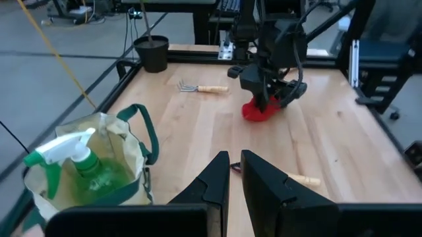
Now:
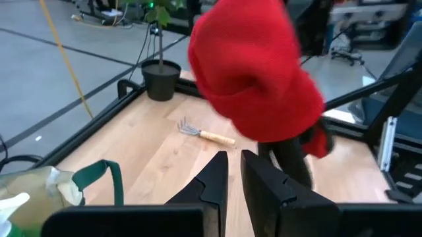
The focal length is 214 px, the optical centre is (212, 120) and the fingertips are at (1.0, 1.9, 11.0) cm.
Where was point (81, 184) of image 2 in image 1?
[124, 119]
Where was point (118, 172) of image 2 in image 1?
[146, 113]
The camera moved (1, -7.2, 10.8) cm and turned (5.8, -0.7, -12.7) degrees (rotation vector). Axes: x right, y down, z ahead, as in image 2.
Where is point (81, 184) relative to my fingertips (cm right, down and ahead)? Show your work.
Same point in image 1: (124, 119)
Lens distortion: small
With the camera's turn undone = (124, 119) rotated by (-5.8, 0.7, 12.7) degrees = (127, 122)
Disparity in y = 122 − 184 = -62 px
Pixels from centre = 122 − 120 = 2 px
Depth = (focal length × move down − pixels from centre × move ahead) ÷ disparity = (214 × (-7.2) − 2 × 10.8) ÷ (-62) = (-1540.8 − 21.6) ÷ (-62) = -1562.4 ÷ (-62) = 25.2 cm
Right of the camera ≈ -15.6 cm
Down from the camera ≈ 7.6 cm
From the fingertips = (right, down, depth) − fingertips = (-15.6, 7.6, 25.2) − (1.0, 1.9, 11.0) = (-16.6, 5.7, 14.2) cm
Is that point where the fingertips would close? no
